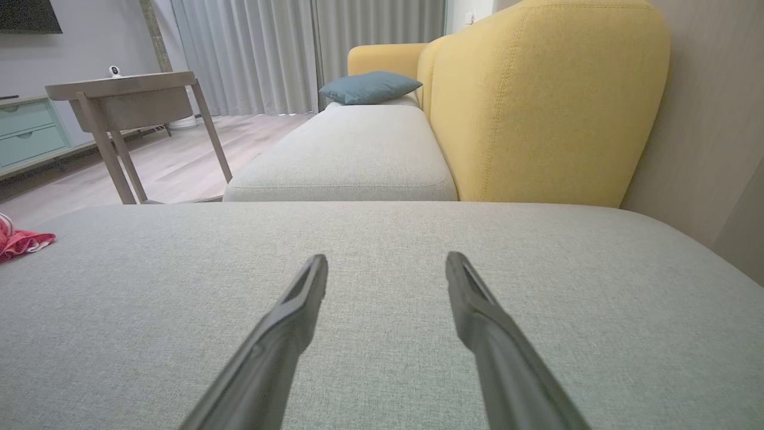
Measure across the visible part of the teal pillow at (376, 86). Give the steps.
True size ≈ 54.4 cm
Edges: (326, 96), (415, 80)
Size in the image = √((415 - 326)² + (96 - 80)²) = 90 px
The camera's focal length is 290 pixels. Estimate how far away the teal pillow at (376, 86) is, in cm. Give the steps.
Distance = focal length · true size / size in the image = 290 · 54.4 / 90 = 175.3 cm
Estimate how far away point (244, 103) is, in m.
3.728
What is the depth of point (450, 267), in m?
0.102
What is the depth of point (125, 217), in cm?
47.2
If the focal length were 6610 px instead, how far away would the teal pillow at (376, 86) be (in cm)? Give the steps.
Distance = focal length · true size / size in the image = 6610 · 54.4 / 90 = 3995.4 cm
